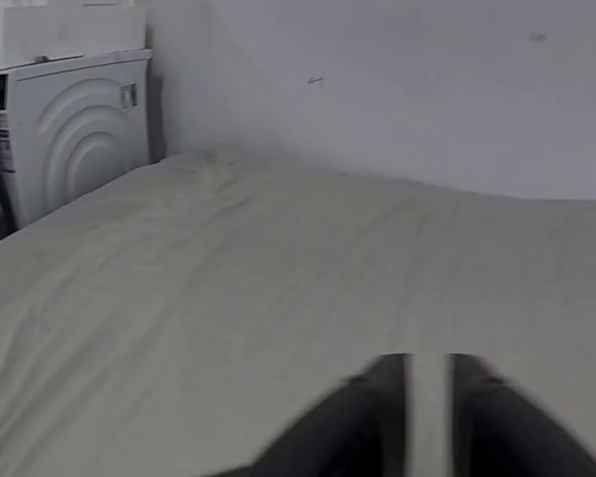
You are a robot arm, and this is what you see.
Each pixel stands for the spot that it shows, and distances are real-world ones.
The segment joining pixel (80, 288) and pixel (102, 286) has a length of 4.3 cm.
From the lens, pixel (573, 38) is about 82.4 cm away.
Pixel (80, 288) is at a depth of 65.5 cm.
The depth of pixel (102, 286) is 66.2 cm.
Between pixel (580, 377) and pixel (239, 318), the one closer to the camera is pixel (580, 377).
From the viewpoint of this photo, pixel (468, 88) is 101.1 cm away.
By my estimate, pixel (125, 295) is 64.2 cm from the camera.
